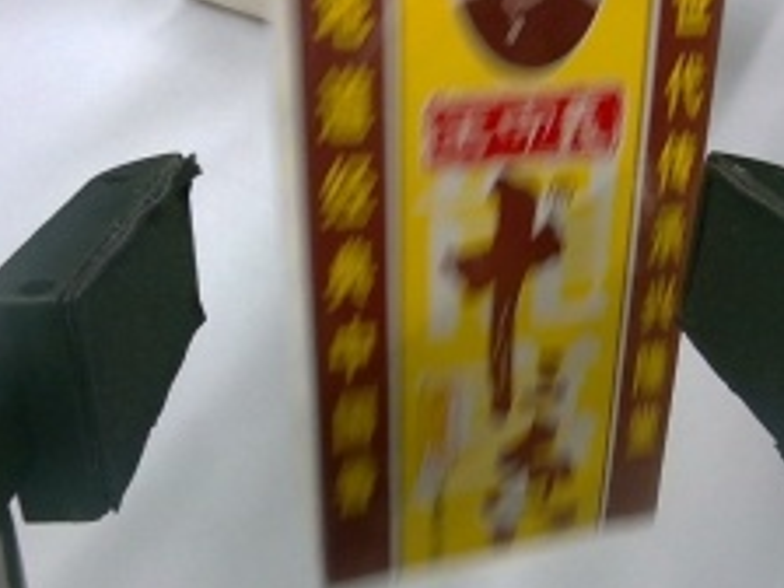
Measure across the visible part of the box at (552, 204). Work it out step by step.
Real size ≈ 5.0 cm
Opposite edges: (302, 204), (694, 204)
Size in the image = 694 - 302 = 392 px
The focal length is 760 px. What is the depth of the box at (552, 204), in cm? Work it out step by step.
Distance = focal length × real size / size in the image = 760 × 5.0 / 392 = 9.7 cm
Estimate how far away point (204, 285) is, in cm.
25.8
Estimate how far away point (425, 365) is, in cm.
10.6
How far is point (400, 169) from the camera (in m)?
0.10
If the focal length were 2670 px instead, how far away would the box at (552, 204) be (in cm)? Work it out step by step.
Distance = focal length × real size / size in the image = 2670 × 5.0 / 392 = 34.1 cm
